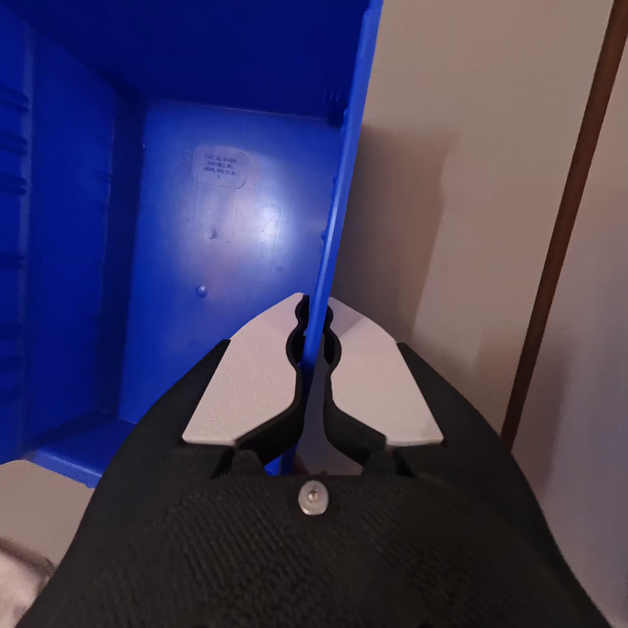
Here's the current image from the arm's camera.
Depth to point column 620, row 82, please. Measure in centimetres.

15.5 cm

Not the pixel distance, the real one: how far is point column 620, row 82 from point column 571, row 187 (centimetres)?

6.0 cm

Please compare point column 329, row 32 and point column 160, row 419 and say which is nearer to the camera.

Point column 160, row 419

